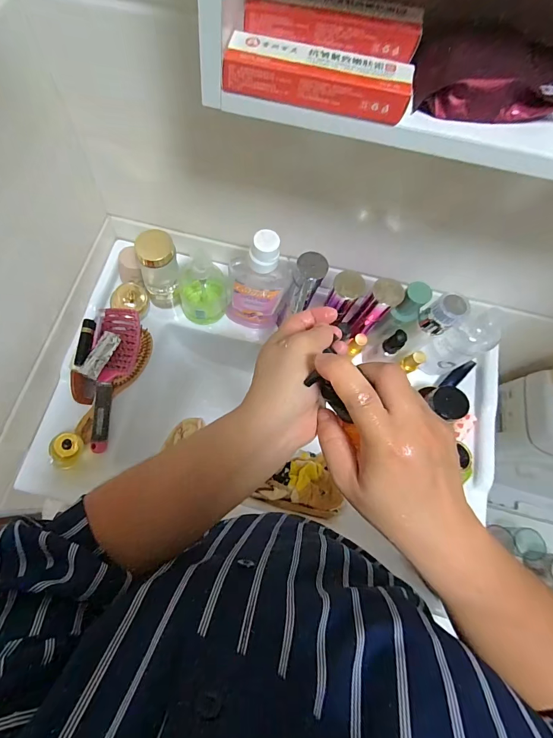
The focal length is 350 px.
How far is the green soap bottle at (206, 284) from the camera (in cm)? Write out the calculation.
Endpoints: (202, 252), (202, 325)
True size ≈ 12.4 cm
Apparent size = 325 - 252 = 73 px
Depth = focal length · true size / apparent size = 350 · 12.4 / 73 = 59.5 cm
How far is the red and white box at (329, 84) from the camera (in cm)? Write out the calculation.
Endpoints: (222, 61), (412, 98)
True size ≈ 14.0 cm
Apparent size = √((412 - 222)² + (98 - 61)²) = 194 px
Depth = focal length · true size / apparent size = 350 · 14.0 / 194 = 25.3 cm
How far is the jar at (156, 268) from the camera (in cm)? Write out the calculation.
Endpoints: (150, 229), (170, 307)
True size ≈ 13.9 cm
Apparent size = √((170 - 150)² + (307 - 229)²) = 81 px
Depth = focal length · true size / apparent size = 350 · 13.9 / 81 = 60.1 cm
